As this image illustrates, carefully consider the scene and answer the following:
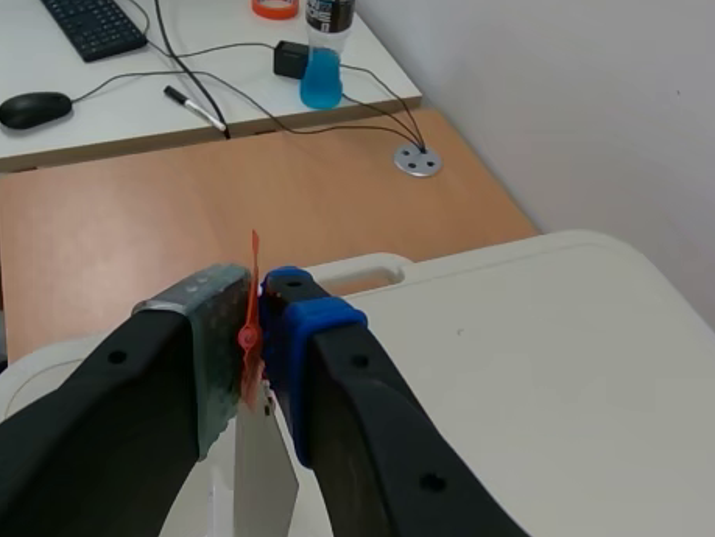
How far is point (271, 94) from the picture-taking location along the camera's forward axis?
979mm

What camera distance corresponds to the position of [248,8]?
1.14m

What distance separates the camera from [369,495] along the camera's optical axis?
6.9cm

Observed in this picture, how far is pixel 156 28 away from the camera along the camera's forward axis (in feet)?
3.48

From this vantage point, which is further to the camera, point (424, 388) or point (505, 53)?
point (505, 53)

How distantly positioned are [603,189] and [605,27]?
18.3 cm

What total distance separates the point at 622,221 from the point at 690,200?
0.313 ft

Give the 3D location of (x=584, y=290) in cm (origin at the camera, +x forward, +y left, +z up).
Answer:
(52.0, -18.9, -1.8)

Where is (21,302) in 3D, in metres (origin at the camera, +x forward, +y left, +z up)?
(0.680, 0.391, -0.040)

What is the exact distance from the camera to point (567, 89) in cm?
75.9

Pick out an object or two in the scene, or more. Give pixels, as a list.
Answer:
- orange handle (251, 302)

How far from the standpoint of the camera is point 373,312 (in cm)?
47.4

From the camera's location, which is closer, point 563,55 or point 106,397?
point 106,397

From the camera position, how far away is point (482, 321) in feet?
1.59

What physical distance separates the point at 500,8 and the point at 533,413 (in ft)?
1.95

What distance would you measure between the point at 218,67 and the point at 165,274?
436 millimetres

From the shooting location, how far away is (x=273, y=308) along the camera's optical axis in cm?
11.6

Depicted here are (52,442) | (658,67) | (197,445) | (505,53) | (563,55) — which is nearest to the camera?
(52,442)
